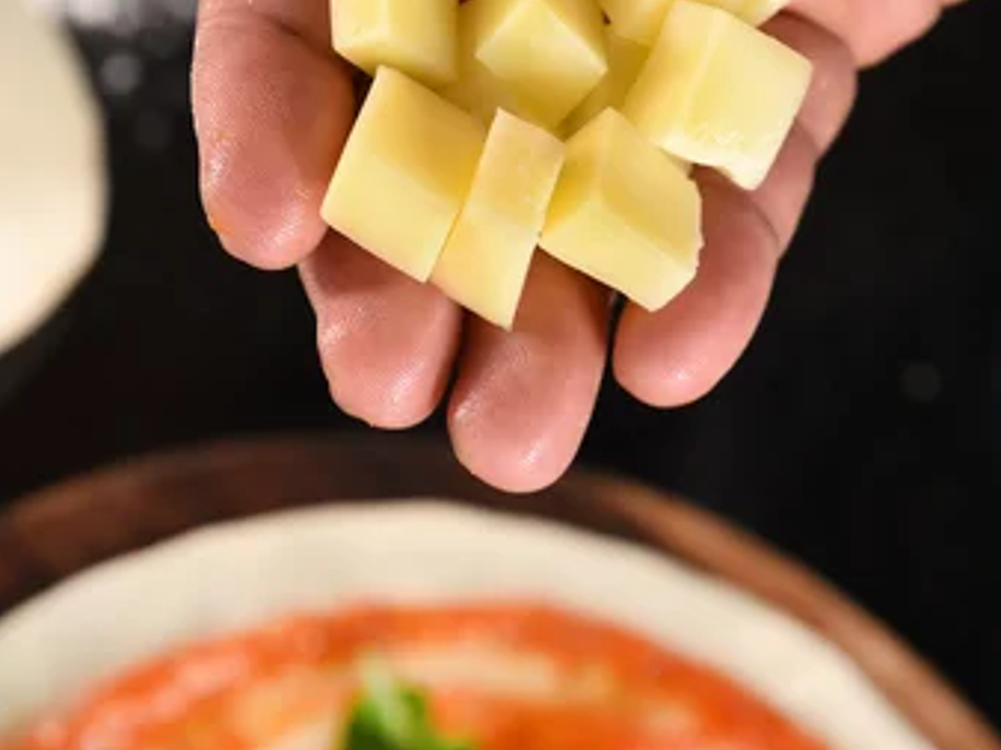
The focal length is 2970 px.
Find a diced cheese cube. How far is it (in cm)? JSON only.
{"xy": [501, 220], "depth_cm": 43.1}
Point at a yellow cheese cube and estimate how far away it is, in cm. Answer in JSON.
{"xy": [537, 19], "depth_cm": 44.3}
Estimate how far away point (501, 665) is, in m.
0.56
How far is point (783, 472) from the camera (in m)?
0.61
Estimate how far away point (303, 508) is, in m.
0.57
